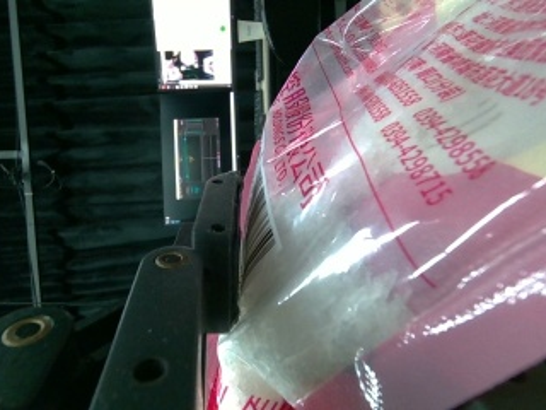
<question>Depth to point (193, 144), please. In feet, please.</question>
<answer>5.4 ft</answer>
<question>Depth to the bag located at (422, 212), please. In feet, please.</question>
<answer>0.2 ft</answer>
<question>Depth to point (198, 91), please. In feet, please.</question>
<answer>5.4 ft</answer>
<question>Depth to point (116, 279), please. In feet, please.</question>
<answer>6.4 ft</answer>
<question>Depth to point (296, 251), please. In feet, please.</question>
<answer>0.3 ft</answer>
<question>Depth to point (106, 233), please. In feet, please.</question>
<answer>6.3 ft</answer>
<question>Give me the depth of point (335, 205). In feet, please.</question>
<answer>0.3 ft</answer>
